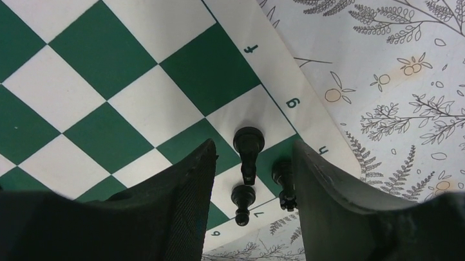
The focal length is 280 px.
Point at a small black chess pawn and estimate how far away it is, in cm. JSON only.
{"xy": [242, 196], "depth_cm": 17.5}
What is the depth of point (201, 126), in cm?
15.6
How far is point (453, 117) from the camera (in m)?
0.158
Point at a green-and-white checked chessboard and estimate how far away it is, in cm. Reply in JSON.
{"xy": [123, 78], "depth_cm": 14.1}
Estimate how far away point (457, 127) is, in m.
0.161
